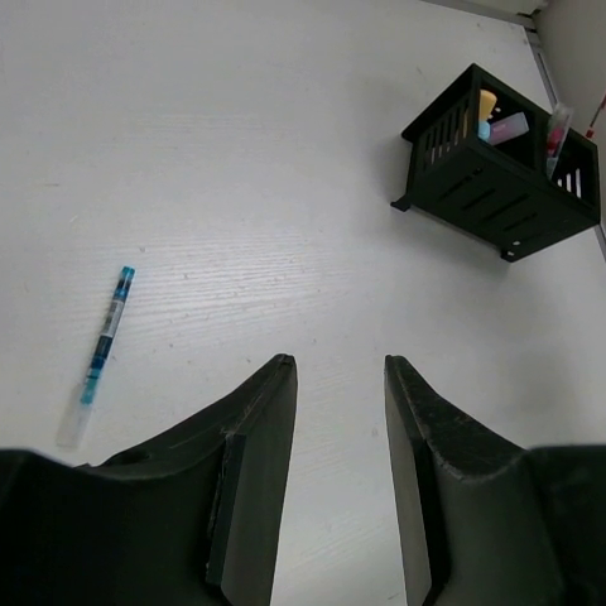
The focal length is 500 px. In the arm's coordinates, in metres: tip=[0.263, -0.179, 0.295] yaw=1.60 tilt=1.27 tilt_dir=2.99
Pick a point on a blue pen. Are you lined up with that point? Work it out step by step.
Blue pen: at (72, 429)
Going straight down, the gripper lands at: (175, 437)
Error right in the image ≈ -0.072 m
Error up in the image ≈ 0.002 m
Image right, in the arm's axes = (cos(yaw), sin(yaw)) = (cos(1.60), sin(1.60)) = (-0.029, 1.000)
Image up, in the arm's axes = (-sin(yaw), cos(yaw)) = (-1.000, -0.029)
Move = error right · image right + error up · image up = -0.072 · (-0.029, 1.000) + 0.002 · (-1.000, -0.029) = (0.000, -0.072) m
Target = tip + move = (0.263, -0.179) + (0.000, -0.072) = (0.263, -0.251) m
Distance to move = √(0.000² + (-0.072)²) = 0.072 m
Lined up (within 0.02 m)? 0.072 ≥ 0.02, so no
